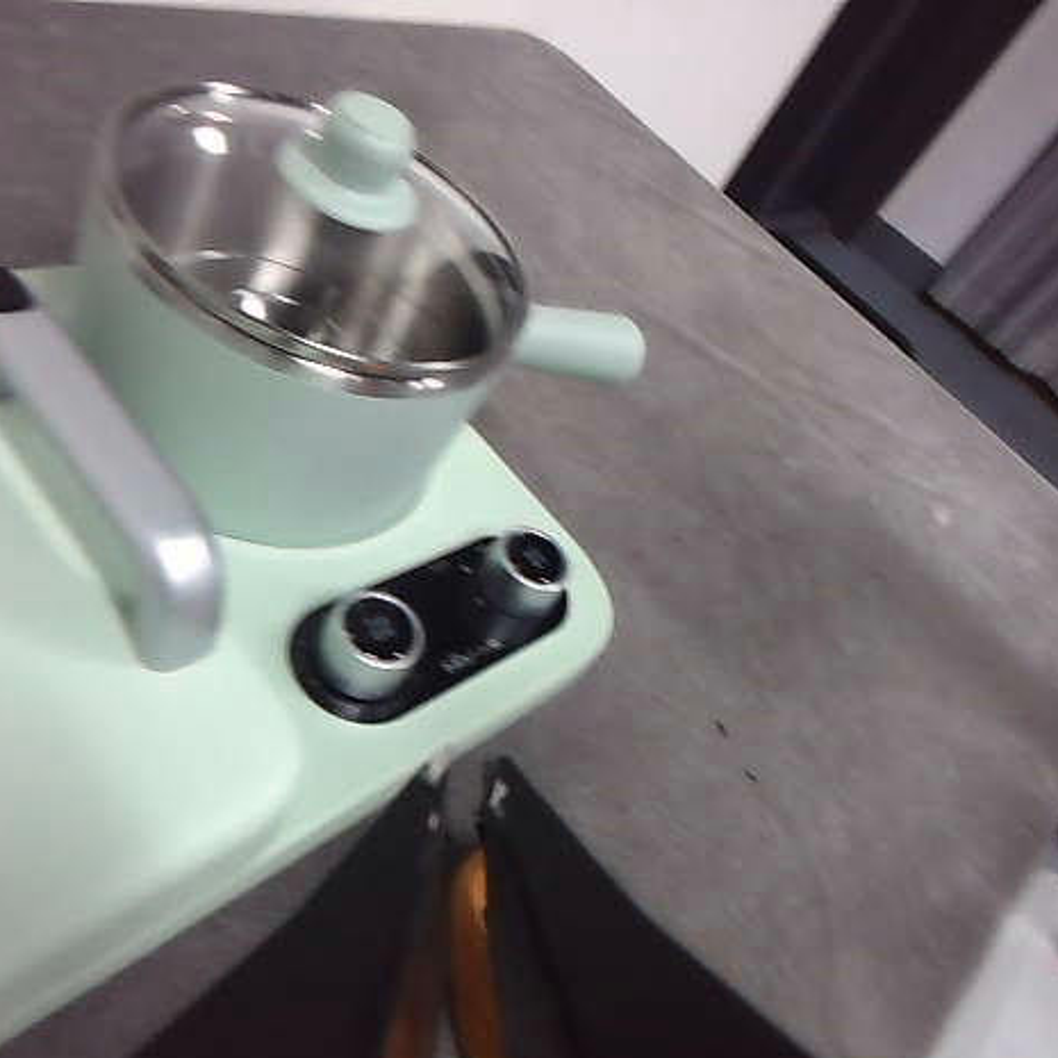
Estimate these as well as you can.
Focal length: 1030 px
| breadth of the knob at <372, 635> (cm) | 3.5 |
| est. length of the lid (cm) | 15.2 |
| dist the knob at <372, 635> to the lid at <292, 217> (cm) | 14.6 |
| the knob at <372, 635> depth estimate (cm) | 35.1 |
